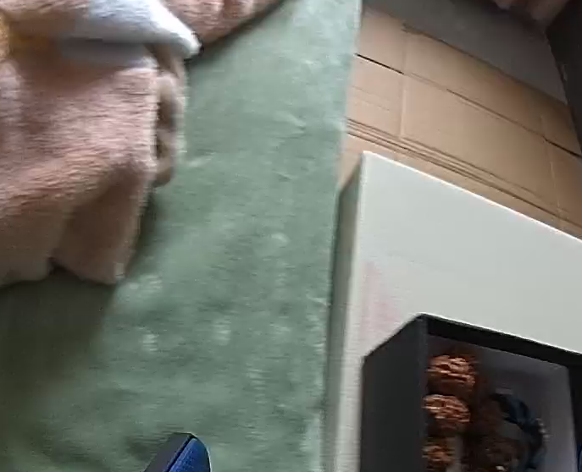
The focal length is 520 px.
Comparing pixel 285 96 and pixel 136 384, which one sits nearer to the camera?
pixel 136 384

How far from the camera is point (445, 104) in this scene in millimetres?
1151

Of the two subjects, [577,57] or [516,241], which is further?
[577,57]

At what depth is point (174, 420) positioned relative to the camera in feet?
0.69

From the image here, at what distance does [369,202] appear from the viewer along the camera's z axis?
0.31 m

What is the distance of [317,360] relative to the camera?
252 mm

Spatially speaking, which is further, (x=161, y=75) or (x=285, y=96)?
(x=285, y=96)

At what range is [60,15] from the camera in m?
0.20

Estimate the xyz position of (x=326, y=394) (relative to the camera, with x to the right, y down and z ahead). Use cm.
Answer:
(1.6, 7.8, 25.0)

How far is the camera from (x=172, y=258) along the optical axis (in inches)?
9.93

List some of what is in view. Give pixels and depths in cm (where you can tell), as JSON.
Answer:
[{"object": "green cover", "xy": [134, 342], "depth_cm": 22.4}, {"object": "black jewelry box", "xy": [388, 469], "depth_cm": 19.5}, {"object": "cream table", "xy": [557, 282], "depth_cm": 33.0}, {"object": "brown rough-bead bracelet", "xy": [456, 469]}]

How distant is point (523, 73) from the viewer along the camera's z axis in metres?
1.38

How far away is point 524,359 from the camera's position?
8.81 inches

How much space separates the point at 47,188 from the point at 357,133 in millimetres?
862

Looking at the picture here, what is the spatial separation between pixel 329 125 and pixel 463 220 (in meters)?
0.11

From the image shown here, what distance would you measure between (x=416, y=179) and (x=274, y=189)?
0.10 m

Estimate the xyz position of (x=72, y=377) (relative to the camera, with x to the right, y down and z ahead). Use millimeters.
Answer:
(-97, 58, 208)

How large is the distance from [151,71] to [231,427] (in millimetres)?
175
